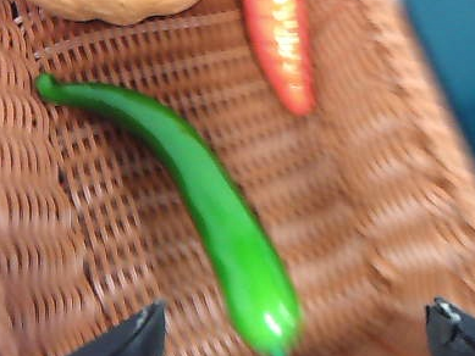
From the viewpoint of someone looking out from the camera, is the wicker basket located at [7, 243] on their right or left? left
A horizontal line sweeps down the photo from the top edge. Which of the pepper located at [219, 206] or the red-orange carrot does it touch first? the red-orange carrot
